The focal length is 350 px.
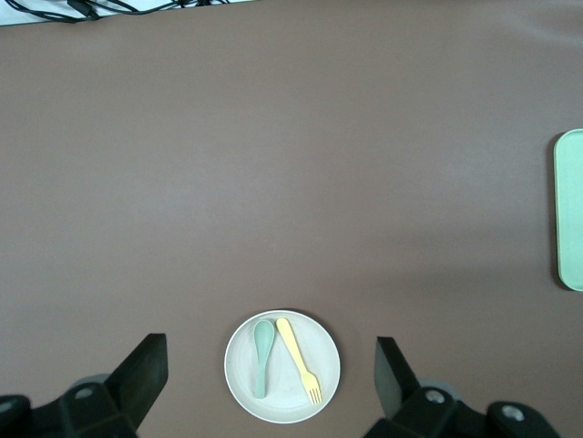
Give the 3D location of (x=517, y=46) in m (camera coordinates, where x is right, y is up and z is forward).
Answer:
(0.371, 0.293, 0.581)

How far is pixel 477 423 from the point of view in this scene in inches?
3.96

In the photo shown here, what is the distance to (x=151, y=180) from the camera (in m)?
0.628

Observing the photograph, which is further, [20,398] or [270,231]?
[270,231]

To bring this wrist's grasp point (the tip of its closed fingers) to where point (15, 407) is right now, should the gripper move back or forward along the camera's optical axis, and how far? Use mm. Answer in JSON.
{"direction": "back", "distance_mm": 64}

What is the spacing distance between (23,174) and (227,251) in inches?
15.94

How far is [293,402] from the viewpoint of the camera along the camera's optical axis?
2.044ft

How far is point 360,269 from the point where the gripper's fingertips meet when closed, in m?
0.462

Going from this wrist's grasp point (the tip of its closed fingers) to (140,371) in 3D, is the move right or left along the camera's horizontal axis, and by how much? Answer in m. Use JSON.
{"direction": "left", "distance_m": 0.045}

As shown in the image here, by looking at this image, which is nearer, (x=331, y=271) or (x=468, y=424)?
(x=468, y=424)

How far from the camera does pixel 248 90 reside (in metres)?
0.612

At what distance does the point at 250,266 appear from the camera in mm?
622

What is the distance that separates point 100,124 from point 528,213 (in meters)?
0.761

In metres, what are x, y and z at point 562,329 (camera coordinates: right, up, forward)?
(0.450, -0.179, 0.588)

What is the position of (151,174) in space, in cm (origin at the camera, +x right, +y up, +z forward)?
(-25.5, 8.6, 62.8)

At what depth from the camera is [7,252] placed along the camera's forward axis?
2.130 feet

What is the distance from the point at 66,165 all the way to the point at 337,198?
0.493m

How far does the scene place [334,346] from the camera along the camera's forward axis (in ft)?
1.971

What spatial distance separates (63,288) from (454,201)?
715 mm

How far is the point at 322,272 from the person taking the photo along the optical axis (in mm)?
614

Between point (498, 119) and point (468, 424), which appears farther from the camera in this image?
point (498, 119)

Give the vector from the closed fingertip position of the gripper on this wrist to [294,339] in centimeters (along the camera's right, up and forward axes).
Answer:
(1.1, -14.1, 45.1)

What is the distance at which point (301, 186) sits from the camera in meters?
0.612

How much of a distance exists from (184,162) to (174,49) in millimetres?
200

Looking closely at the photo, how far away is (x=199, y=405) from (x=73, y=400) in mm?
612
